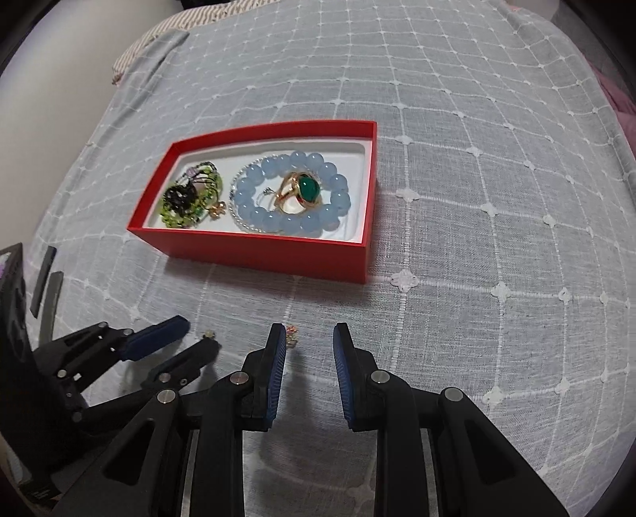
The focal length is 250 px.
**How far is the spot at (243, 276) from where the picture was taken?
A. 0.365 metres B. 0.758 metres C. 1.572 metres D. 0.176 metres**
D

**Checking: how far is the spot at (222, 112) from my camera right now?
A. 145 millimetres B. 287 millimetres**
B

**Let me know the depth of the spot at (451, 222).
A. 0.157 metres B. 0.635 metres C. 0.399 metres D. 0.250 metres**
A

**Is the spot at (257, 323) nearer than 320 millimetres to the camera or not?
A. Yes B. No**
A

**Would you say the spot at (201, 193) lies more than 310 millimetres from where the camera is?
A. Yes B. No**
B

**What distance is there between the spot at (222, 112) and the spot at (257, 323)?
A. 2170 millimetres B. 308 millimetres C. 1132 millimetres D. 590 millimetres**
B

